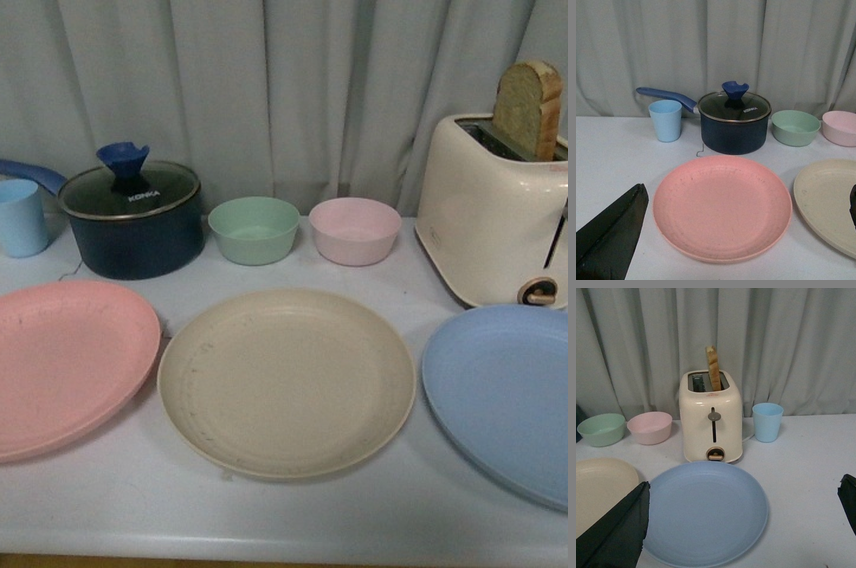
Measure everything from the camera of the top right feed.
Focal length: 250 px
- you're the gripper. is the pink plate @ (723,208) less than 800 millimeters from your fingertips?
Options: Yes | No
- Yes
